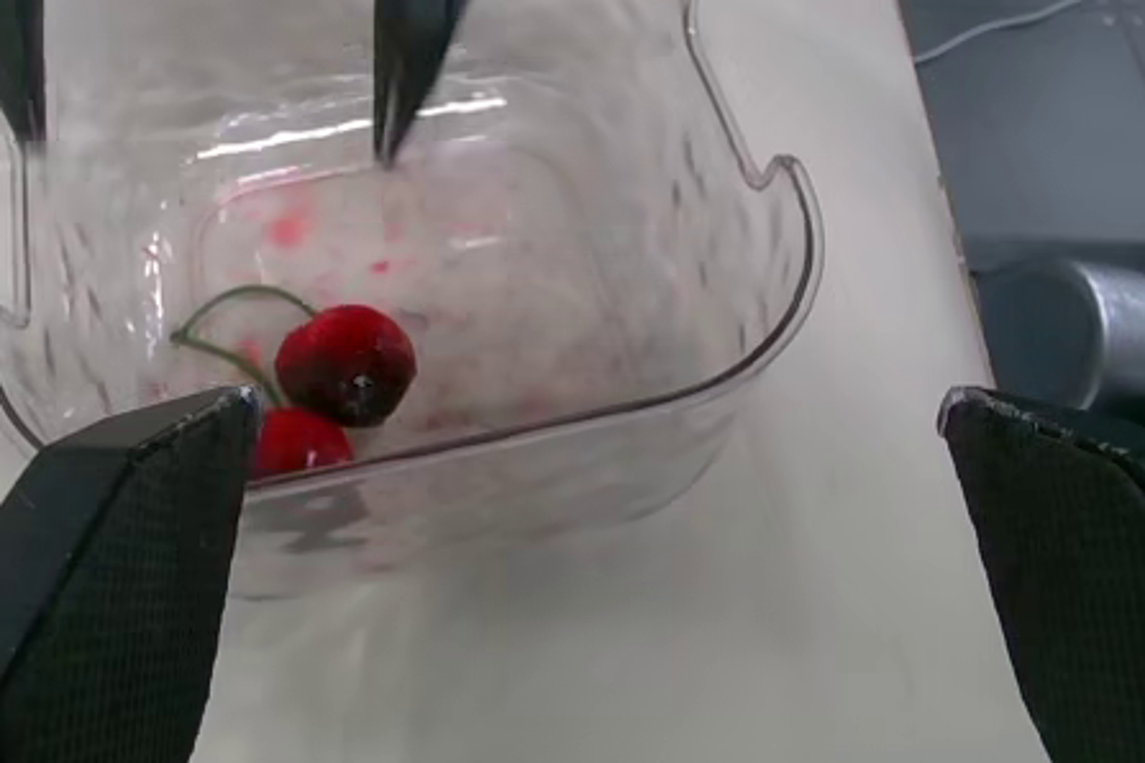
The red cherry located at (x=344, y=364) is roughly 0.030 metres across.
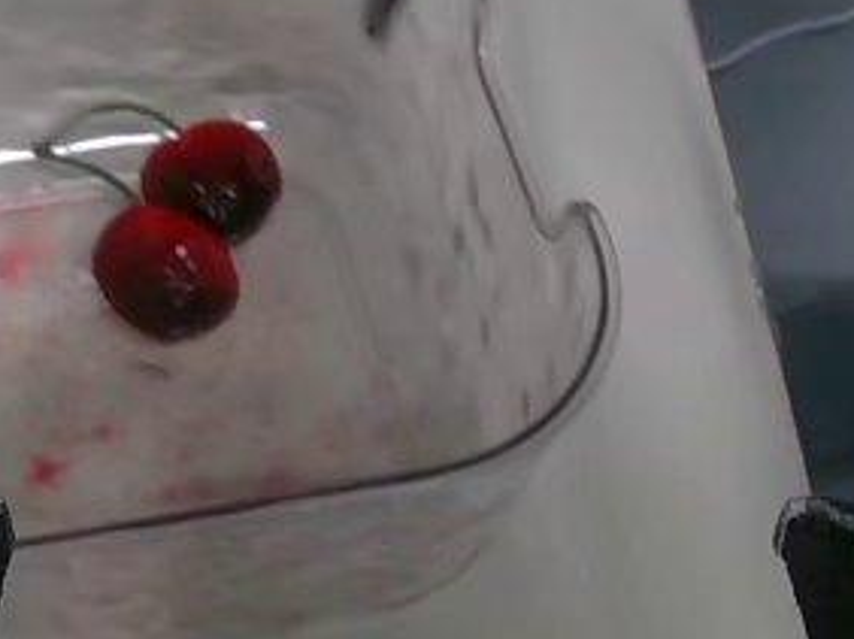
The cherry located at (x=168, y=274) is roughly 0.033 metres across.
